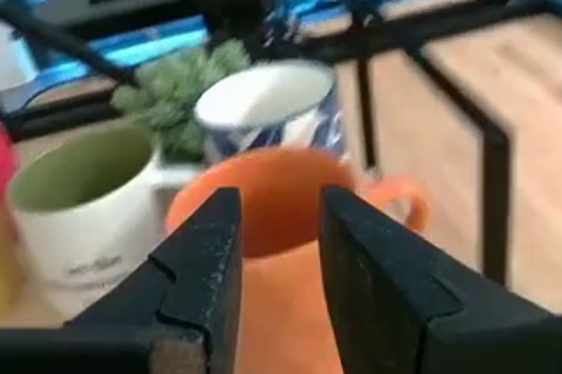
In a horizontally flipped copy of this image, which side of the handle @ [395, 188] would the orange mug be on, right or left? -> Right.
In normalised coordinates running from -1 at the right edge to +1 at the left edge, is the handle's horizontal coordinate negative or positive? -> Negative.
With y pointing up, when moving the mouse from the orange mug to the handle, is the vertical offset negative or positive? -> Positive.
